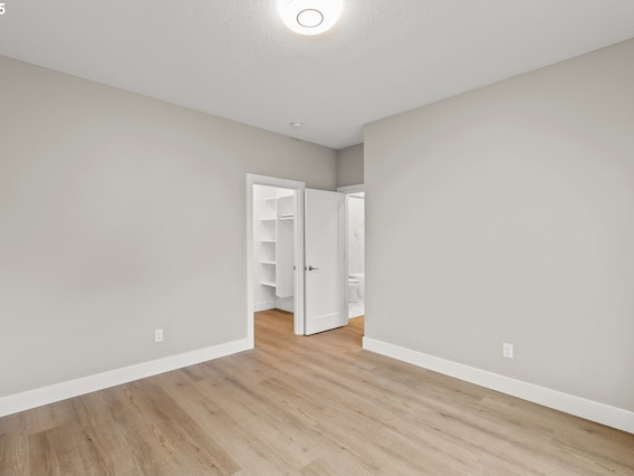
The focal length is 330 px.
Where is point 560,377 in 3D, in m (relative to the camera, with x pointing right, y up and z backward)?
(1.93, -1.10, -2.64)

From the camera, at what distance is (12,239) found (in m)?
2.51

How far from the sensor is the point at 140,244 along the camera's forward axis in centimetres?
316

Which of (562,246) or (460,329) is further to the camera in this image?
(460,329)

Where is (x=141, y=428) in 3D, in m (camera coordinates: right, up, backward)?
(-1.26, -1.36, -2.33)

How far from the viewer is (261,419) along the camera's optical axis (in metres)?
2.45

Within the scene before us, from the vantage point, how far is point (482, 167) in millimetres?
3060

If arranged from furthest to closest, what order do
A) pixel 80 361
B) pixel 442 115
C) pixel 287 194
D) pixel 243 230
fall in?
pixel 287 194 > pixel 243 230 > pixel 442 115 > pixel 80 361

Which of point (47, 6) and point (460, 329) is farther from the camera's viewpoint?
point (460, 329)

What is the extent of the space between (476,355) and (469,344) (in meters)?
0.11

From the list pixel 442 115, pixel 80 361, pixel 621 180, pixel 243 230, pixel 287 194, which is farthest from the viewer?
pixel 287 194

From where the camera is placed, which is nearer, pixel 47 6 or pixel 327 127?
pixel 47 6

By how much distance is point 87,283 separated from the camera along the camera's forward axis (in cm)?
285

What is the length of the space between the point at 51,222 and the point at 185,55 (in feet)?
5.72

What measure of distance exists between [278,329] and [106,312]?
2.46m

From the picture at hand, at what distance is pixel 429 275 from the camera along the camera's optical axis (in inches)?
136

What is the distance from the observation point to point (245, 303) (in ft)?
13.0

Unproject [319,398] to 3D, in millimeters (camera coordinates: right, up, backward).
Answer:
(22, -1354, -2784)

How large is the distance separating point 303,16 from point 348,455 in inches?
108

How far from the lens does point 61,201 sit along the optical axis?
8.93 feet

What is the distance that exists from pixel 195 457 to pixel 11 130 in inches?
109

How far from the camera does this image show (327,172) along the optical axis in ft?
16.4

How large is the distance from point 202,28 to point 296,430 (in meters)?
2.81
